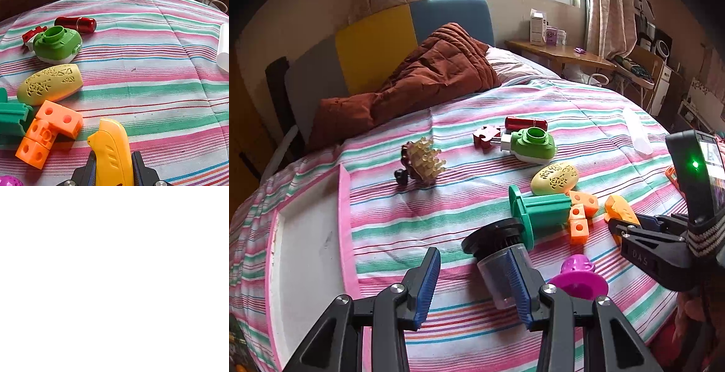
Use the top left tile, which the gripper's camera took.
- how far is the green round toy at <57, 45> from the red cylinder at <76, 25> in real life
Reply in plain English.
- The green round toy at <57, 45> lies at a distance from the red cylinder at <76, 25> of about 7.2 cm.
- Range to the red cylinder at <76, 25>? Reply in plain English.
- The image puts the red cylinder at <76, 25> at a depth of 21.6 cm.
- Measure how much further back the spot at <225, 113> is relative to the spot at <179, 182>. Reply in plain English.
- Along the depth axis, the spot at <225, 113> lies beyond the spot at <179, 182> by 4.2 cm.
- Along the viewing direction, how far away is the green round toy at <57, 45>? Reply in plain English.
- From the lens, the green round toy at <57, 45> is about 16.4 cm away.
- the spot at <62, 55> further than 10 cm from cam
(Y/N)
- Y
